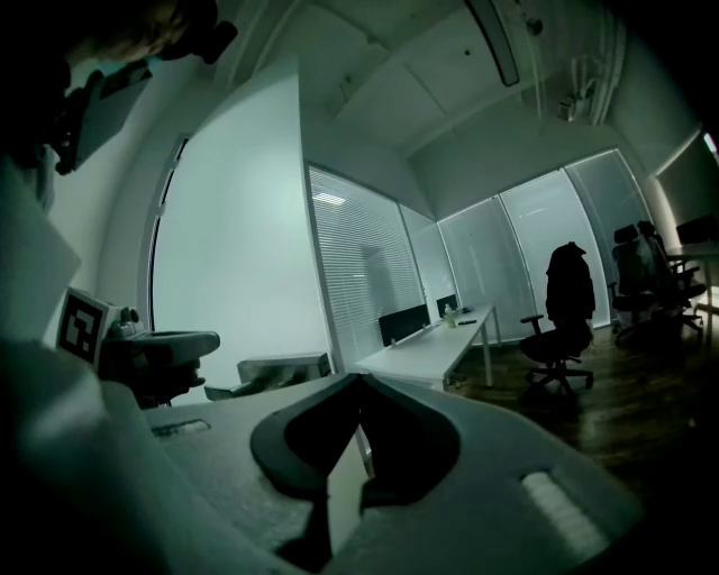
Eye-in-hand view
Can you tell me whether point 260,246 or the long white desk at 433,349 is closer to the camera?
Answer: Point 260,246
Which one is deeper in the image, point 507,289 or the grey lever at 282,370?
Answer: Point 507,289
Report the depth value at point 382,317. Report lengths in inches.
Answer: 49.0 in
